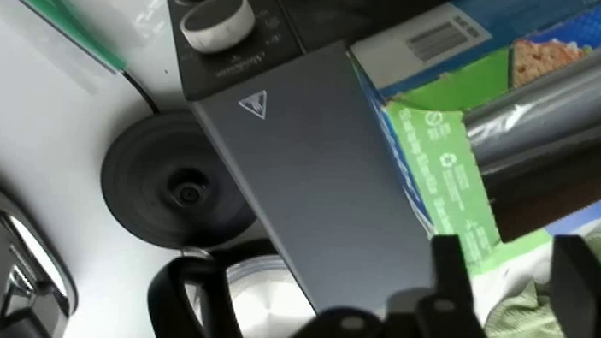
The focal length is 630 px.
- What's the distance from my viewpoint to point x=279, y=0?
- 41 cm
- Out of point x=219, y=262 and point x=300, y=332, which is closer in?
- point x=300, y=332
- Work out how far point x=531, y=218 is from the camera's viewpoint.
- 34 cm
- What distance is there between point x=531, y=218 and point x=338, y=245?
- 14 cm
